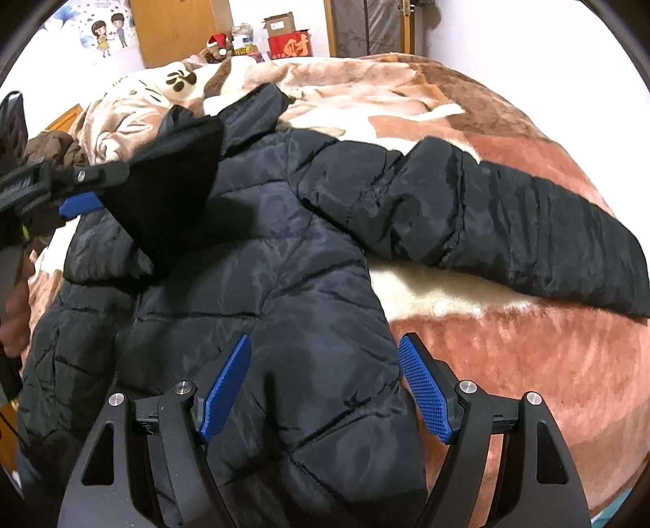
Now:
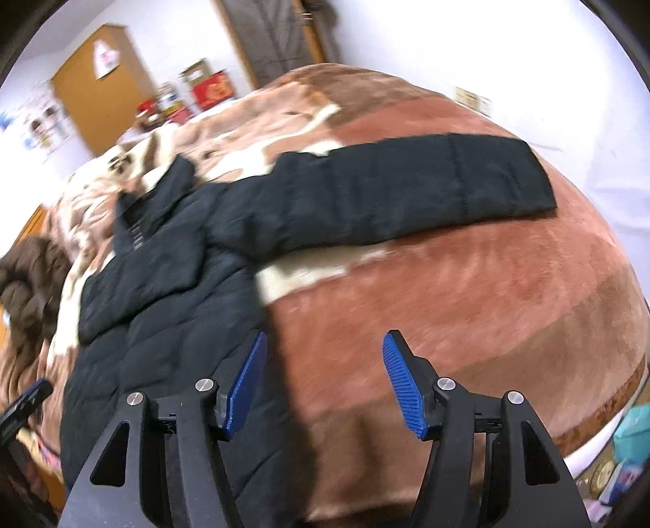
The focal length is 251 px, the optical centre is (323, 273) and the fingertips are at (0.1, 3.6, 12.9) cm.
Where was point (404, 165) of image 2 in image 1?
[564, 219]
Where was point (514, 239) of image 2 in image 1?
[620, 335]
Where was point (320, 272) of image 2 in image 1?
[456, 303]
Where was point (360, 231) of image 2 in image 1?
[522, 276]
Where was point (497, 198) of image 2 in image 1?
[624, 292]
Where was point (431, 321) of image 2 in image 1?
[558, 397]
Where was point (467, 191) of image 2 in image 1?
[607, 274]
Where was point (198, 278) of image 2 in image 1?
[287, 244]
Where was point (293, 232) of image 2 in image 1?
[461, 248]
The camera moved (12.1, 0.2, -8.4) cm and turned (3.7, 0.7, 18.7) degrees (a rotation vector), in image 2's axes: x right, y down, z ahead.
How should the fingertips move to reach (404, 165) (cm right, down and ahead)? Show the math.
Same point in image 1: (564, 219)
Lens distortion: too large to triangulate
Estimated depth ≈ 24.8 cm
Right of the camera ≈ 8.9 cm
Down from the camera ≈ -11.9 cm
Offset = (right, down, depth) − fingertips = (8.9, -11.9, 24.8) − (0.1, 3.6, 12.9) = (8.8, -15.5, 11.9) cm
Between the fingers? no
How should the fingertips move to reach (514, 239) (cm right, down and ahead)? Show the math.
Same point in image 1: (620, 335)
Lens distortion: too large to triangulate
Estimated depth ≈ 18.9 cm
Right of the camera ≈ 18.4 cm
Down from the camera ≈ -3.3 cm
Offset = (right, down, depth) − fingertips = (18.4, -3.3, 18.9) − (0.1, 3.6, 12.9) = (18.3, -6.9, 6.0) cm
Between the fingers? no
